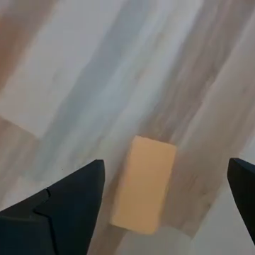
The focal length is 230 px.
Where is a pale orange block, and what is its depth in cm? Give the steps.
Location: (144, 185)
Endpoints: (131, 230), (153, 139)
Apparent size = √((153 - 131)² + (230 - 139)²) = 94 px
Physical size ≈ 6.3 cm
Depth = focal length × physical size / apparent size = 230 × 6.3 / 94 = 15.4 cm
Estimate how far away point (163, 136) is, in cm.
16.8
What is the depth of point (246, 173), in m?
0.09
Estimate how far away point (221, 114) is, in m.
0.17
